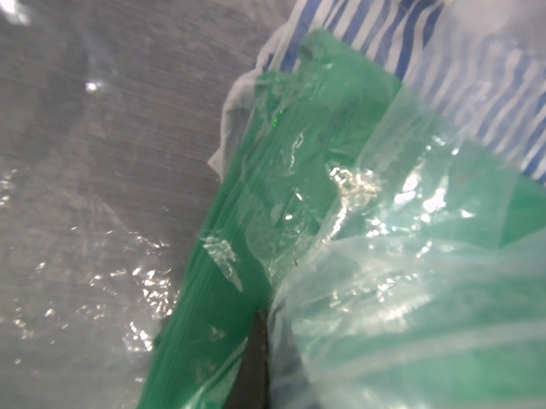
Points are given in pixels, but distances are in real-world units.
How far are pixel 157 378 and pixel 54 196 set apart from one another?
0.087m

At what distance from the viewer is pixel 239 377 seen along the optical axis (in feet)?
0.209

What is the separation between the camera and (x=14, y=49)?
0.076m

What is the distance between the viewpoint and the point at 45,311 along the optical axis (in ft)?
0.307

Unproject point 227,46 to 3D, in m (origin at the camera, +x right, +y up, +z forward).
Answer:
(-0.019, 0.062, 0.094)

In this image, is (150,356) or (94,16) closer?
(94,16)

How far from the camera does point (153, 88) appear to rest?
90 mm

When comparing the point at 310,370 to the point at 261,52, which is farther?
the point at 310,370

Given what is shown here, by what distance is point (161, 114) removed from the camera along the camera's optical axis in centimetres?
9.2

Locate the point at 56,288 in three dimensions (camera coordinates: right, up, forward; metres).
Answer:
(-0.093, -0.034, 0.093)

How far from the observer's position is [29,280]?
0.090 m

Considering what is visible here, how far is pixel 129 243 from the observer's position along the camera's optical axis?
0.098m

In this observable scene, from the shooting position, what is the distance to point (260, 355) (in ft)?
0.232

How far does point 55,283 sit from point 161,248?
4.5 cm

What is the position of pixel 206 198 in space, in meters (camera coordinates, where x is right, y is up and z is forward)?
(-0.031, 0.003, 0.103)

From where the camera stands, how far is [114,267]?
9.8 centimetres

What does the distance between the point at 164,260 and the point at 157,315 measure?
0.026 meters

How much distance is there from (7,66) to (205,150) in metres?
0.074

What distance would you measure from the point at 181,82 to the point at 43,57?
49mm

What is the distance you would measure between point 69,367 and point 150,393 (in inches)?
1.51

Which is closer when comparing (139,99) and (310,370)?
(139,99)
